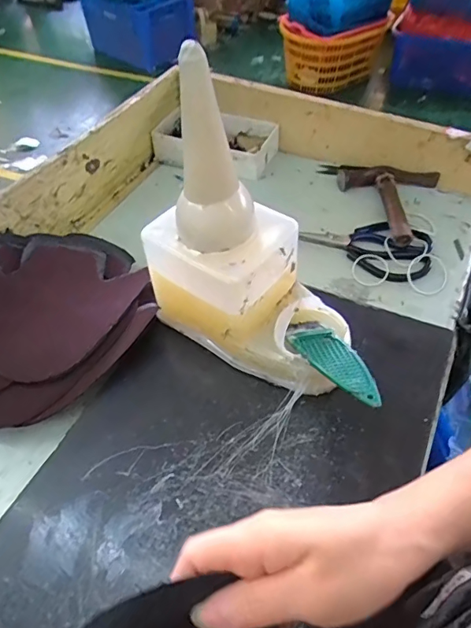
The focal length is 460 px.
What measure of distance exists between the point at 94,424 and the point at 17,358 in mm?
111

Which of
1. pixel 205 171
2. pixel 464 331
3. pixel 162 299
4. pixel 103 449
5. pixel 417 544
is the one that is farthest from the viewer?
pixel 464 331

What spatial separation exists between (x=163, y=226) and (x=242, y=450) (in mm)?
216

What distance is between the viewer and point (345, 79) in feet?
8.01

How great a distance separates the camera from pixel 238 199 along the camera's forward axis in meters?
0.40

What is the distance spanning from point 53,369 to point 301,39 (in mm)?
2338

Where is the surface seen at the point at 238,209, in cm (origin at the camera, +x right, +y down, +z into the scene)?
(0.2, -9.0, 39.9)

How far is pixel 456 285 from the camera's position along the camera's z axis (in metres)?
0.56

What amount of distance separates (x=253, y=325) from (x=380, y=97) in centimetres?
245.5

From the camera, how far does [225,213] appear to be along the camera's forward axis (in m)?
0.40

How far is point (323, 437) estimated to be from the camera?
16.35 inches

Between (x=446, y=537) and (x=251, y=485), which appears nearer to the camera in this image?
(x=446, y=537)

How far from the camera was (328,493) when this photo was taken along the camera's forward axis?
385 mm

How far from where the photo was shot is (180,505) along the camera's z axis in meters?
0.38

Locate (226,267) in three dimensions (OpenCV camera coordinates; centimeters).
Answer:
(-0.8, -3.9, 38.6)

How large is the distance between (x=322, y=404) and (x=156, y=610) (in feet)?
0.82

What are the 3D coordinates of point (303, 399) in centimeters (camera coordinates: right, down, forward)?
(6.5, 8.1, 43.8)

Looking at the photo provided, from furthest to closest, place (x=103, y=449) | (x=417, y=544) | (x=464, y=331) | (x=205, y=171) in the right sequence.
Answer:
1. (x=464, y=331)
2. (x=103, y=449)
3. (x=205, y=171)
4. (x=417, y=544)

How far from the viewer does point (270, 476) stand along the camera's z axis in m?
0.39

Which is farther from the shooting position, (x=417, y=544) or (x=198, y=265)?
(x=198, y=265)

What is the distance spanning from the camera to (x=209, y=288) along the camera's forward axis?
40.1cm

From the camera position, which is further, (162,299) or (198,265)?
(162,299)

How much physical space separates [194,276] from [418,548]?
26.5 cm
